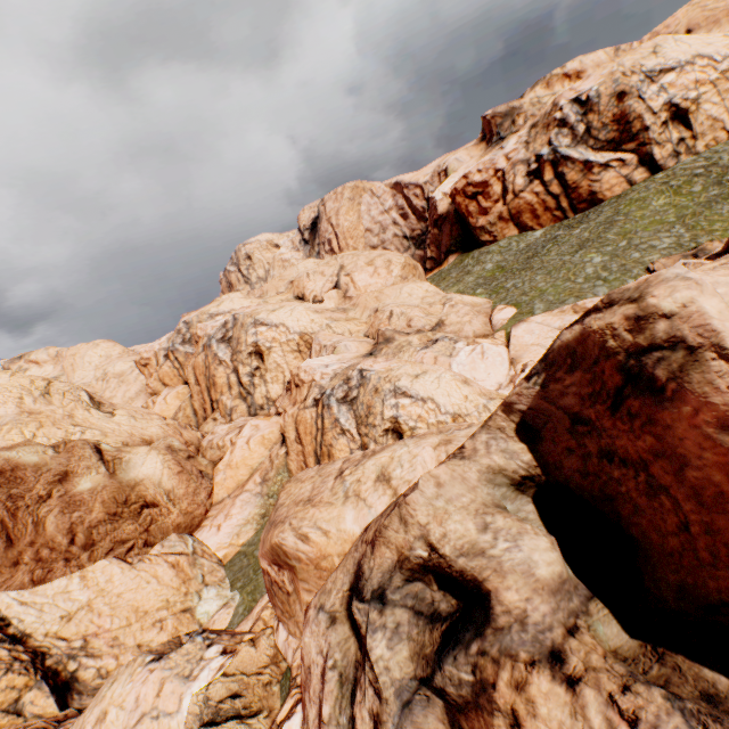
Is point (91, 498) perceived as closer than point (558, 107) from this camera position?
Yes

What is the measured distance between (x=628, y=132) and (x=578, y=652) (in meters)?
56.5

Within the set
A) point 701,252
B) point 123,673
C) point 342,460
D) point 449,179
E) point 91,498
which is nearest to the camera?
point 342,460

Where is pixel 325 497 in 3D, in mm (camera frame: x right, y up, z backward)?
(-756, -2554, -7016)

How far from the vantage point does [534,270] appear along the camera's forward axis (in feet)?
131

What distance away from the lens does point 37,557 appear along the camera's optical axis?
18.6m

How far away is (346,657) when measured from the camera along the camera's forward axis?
175 inches

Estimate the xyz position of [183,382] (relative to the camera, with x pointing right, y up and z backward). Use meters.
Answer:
(-28.73, -2.81, -58.00)

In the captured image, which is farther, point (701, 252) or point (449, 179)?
point (449, 179)

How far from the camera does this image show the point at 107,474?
23.4m

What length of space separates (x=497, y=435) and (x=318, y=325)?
136 ft

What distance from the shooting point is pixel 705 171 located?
36.2 metres

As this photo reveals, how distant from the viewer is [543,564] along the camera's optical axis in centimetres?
322

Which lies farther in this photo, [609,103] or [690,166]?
[609,103]

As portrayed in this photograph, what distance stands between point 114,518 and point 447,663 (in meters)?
25.8

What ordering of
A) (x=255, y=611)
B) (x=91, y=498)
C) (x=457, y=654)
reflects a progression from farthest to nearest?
(x=91, y=498)
(x=255, y=611)
(x=457, y=654)

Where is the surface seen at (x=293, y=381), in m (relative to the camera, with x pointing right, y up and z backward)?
(-6.07, -1.41, -31.09)

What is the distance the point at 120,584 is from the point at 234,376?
26.4 meters

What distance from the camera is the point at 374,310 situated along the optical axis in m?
46.0

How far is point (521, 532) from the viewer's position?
11.1ft

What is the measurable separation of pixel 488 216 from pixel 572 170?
486 inches

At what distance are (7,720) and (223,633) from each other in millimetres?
9493

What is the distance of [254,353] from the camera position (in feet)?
143
